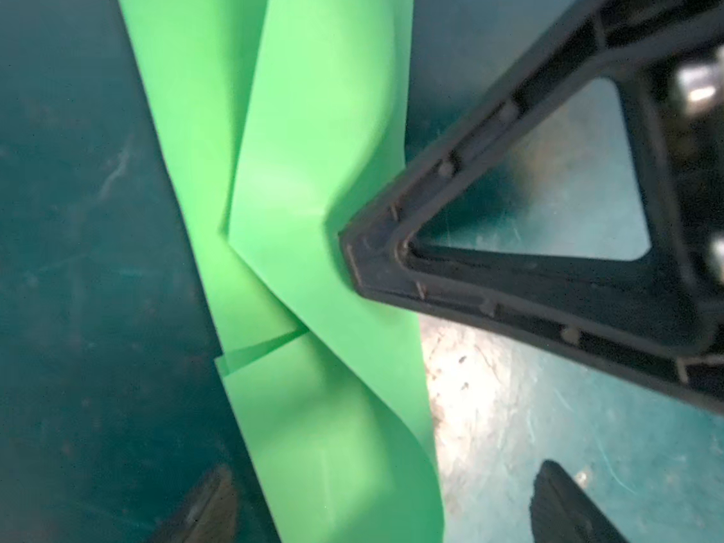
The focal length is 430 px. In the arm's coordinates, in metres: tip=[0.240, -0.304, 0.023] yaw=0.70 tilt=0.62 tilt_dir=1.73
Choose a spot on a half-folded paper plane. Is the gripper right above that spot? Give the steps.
Half-folded paper plane: pixel (327, 78)
Where the gripper would land: (359, 446)
Error right in the image: about -0.010 m
Error up in the image: about 0.081 m
Image right, in the arm's axes = (cos(yaw), sin(yaw)) = (cos(0.70), sin(0.70)) = (0.765, 0.644)
Image up, in the arm's axes = (-sin(yaw), cos(yaw)) = (-0.644, 0.765)
Move = error right * image right + error up * image up = -0.010 * (0.765, 0.644) + 0.081 * (-0.644, 0.765) = (-0.060, 0.056) m
Goal = tip + move = (0.240, -0.304) + (-0.060, 0.056) = (0.180, -0.248) m
Distance to move = sqrt((-0.060)^2 + 0.056^2) = 0.082 m
Lined up (within 0.02 m)? 0.082 >= 0.02, so no
